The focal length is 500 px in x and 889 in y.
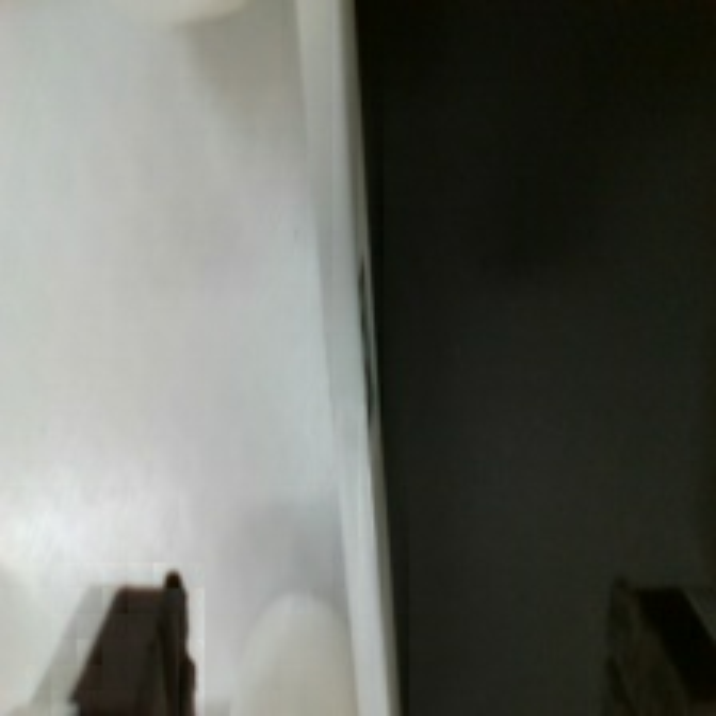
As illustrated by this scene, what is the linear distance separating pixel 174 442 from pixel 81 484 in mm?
27

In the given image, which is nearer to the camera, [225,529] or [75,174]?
[75,174]

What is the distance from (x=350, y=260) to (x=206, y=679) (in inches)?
3.74

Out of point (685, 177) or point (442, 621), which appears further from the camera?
point (442, 621)

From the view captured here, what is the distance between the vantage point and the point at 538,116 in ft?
0.348

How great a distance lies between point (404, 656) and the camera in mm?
140

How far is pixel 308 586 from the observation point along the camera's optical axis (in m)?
0.135

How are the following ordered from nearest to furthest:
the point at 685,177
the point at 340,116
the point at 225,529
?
the point at 340,116
the point at 685,177
the point at 225,529

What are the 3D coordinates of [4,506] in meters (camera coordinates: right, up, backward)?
(-0.096, -0.023, -0.135)

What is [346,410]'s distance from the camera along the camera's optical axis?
0.304 ft

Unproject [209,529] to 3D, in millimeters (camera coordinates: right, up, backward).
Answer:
(-40, -26, -133)

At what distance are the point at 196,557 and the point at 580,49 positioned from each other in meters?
0.115

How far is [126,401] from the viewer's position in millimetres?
125

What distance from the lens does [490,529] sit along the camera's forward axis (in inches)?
5.09

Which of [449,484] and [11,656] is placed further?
[11,656]

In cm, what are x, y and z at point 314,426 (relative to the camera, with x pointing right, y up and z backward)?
(-1.2, -1.0, -12.4)

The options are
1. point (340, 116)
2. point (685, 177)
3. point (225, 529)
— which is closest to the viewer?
point (340, 116)

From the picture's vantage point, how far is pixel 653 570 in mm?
130

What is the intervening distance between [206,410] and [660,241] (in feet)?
0.350

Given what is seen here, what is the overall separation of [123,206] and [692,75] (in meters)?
0.122

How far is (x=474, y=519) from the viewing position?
0.129 meters

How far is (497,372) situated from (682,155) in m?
0.046

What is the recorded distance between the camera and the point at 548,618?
135mm
